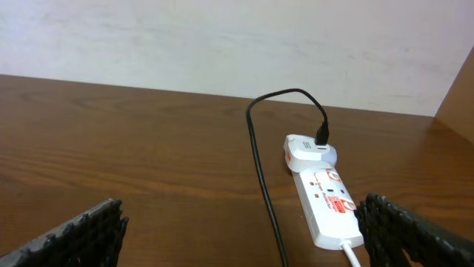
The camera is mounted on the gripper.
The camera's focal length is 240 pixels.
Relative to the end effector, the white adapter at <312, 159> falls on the right.
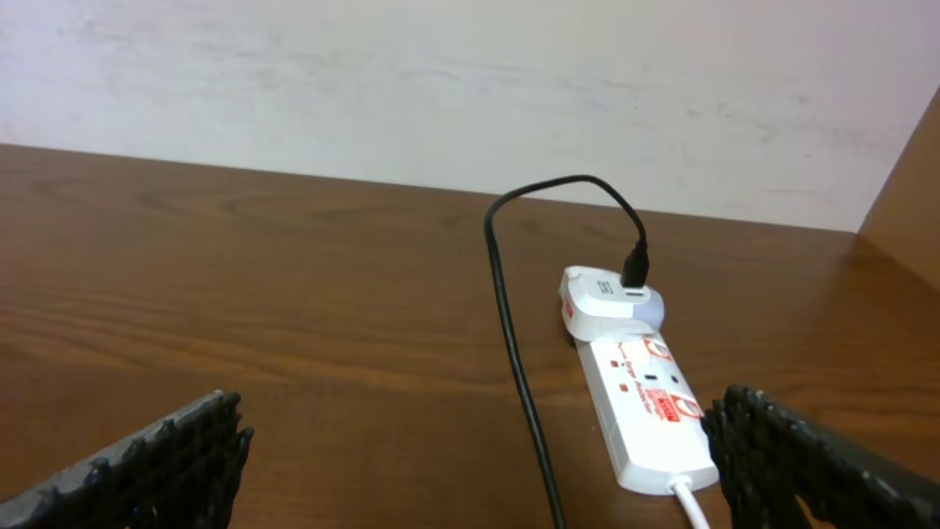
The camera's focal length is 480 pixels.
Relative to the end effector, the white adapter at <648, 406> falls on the right.
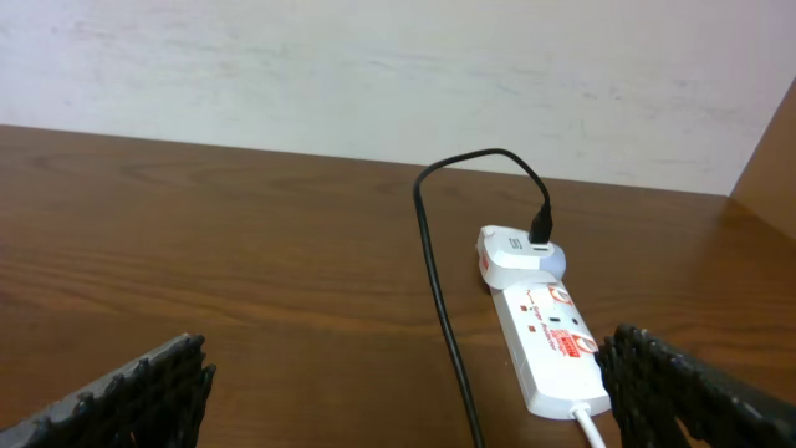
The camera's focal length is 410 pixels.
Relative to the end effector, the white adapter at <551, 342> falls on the right.
